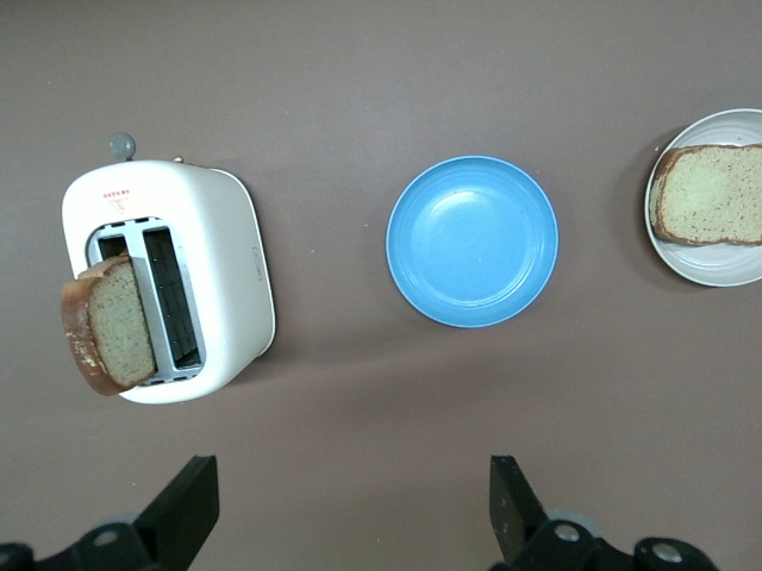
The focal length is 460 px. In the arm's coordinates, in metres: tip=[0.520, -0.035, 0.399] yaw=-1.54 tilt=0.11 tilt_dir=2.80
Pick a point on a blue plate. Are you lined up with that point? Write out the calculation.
Blue plate: pixel (472, 232)
Where the gripper would land: (389, 279)
Error right in the image ≈ 0.100 m
Error up in the image ≈ 0.055 m
Image right, in the arm's axes = (cos(yaw), sin(yaw)) = (cos(-1.54), sin(-1.54)) = (0.031, -1.000)
Image up, in the arm's axes = (-sin(yaw), cos(yaw)) = (1.000, 0.031)
Move = error right × image right + error up × image up = 0.100 × (0.031, -1.000) + 0.055 × (1.000, 0.031) = (0.058, -0.098) m
Target = tip + move = (0.520, -0.035) + (0.058, -0.098) = (0.578, -0.133) m
Length of the move = √(0.058² + (-0.098)²) = 0.114 m
Lined up (within 0.02 m)? 0.114 ≥ 0.02, so no
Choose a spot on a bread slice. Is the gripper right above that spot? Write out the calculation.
Bread slice: pixel (101, 308)
Where the gripper would land: (389, 279)
Error right in the image ≈ -0.220 m
Error up in the image ≈ 0.015 m (as if seen from straight overhead; perspective puts the point's pixel below the landing spot)
Image right, in the arm's axes = (cos(yaw), sin(yaw)) = (cos(-1.54), sin(-1.54)) = (0.031, -1.000)
Image up, in the arm's axes = (-sin(yaw), cos(yaw)) = (1.000, 0.031)
Move = error right × image right + error up × image up = -0.220 × (0.031, -1.000) + 0.015 × (1.000, 0.031) = (0.008, 0.220) m
Target = tip + move = (0.520, -0.035) + (0.008, 0.220) = (0.528, 0.185) m
Length of the move = √(0.008² + 0.220²) = 0.220 m
Lined up (within 0.02 m)? 0.220 ≥ 0.02, so no
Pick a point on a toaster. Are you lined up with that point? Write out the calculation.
Toaster: pixel (183, 219)
Where the gripper would land: (389, 279)
Error right in the image ≈ -0.174 m
Error up in the image ≈ 0.081 m
Image right, in the arm's axes = (cos(yaw), sin(yaw)) = (cos(-1.54), sin(-1.54)) = (0.031, -1.000)
Image up, in the arm's axes = (-sin(yaw), cos(yaw)) = (1.000, 0.031)
Move = error right × image right + error up × image up = -0.174 × (0.031, -1.000) + 0.081 × (1.000, 0.031) = (0.076, 0.177) m
Target = tip + move = (0.520, -0.035) + (0.076, 0.177) = (0.596, 0.142) m
Length of the move = √(0.076² + 0.177²) = 0.193 m
Lined up (within 0.02 m)? 0.193 ≥ 0.02, so no
